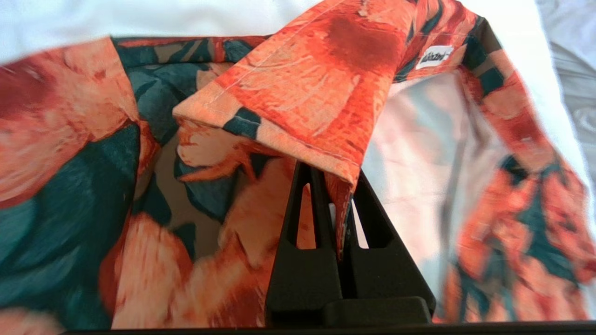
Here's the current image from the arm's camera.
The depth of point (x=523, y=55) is 40.8 cm.
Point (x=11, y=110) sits 12.2 cm from the camera.
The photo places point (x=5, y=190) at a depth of 12.0 cm.
